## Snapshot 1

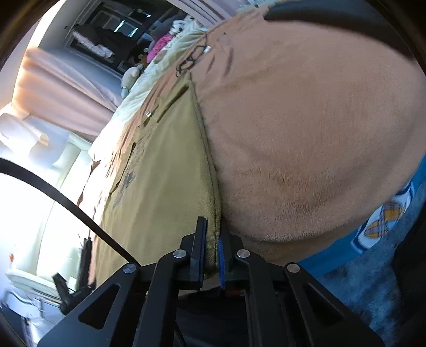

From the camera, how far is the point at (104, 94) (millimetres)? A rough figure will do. Around 1317 mm.
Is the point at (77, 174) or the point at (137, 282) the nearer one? The point at (137, 282).
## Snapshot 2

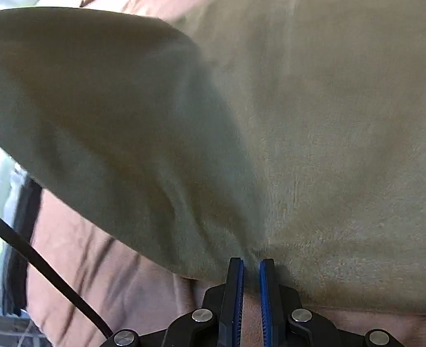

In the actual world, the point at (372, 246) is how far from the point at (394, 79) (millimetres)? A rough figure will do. Around 96 mm.
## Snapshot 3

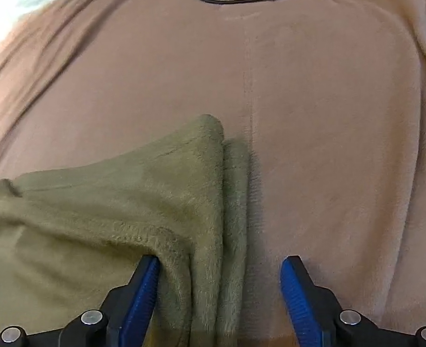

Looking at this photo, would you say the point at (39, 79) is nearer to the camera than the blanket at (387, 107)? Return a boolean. False
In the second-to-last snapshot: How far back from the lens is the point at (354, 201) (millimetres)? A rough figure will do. Around 113 mm.
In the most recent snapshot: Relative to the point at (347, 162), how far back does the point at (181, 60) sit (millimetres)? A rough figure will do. Around 96 mm.
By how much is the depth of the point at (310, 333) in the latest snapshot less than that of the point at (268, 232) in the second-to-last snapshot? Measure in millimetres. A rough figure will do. 57 mm.
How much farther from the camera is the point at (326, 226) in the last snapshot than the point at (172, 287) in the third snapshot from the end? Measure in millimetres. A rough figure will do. 86 mm.
